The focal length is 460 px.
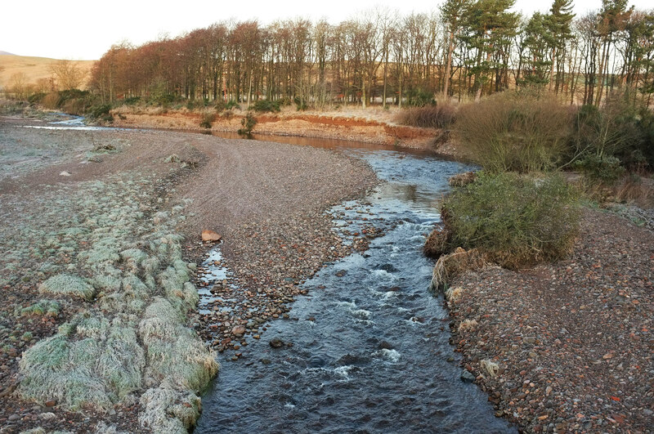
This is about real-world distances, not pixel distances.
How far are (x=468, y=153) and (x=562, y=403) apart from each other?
20141mm

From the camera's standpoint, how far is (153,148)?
33.5 metres

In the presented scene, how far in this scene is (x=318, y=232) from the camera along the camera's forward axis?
16.4 metres

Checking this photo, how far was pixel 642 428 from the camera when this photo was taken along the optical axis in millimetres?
6629

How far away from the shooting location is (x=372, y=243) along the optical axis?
1598cm

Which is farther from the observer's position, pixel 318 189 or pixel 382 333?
pixel 318 189

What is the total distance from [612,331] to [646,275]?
131 inches

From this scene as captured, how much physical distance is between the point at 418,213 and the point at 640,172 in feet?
45.9

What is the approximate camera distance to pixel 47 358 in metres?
7.94

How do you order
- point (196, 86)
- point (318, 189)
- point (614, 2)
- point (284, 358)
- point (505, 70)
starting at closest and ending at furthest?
point (284, 358) < point (318, 189) < point (614, 2) < point (505, 70) < point (196, 86)

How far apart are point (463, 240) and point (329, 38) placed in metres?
57.2

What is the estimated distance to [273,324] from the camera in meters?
10.5

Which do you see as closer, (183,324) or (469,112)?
(183,324)

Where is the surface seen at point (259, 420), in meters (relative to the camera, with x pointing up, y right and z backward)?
(-3.35, -1.11, -7.50)

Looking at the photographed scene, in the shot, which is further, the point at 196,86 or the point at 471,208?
the point at 196,86

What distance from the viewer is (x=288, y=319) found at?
10789mm

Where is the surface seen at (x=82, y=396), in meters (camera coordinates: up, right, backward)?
(-2.87, -3.91, -7.27)

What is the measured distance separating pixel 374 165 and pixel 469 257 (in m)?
20.4

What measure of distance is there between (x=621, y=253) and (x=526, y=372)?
6.89 metres

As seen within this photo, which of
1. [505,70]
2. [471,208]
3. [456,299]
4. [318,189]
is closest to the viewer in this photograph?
[456,299]

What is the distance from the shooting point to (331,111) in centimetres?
5722

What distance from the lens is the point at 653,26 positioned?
143ft

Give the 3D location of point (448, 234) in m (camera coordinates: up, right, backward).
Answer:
(-0.58, 3.90, -14.66)
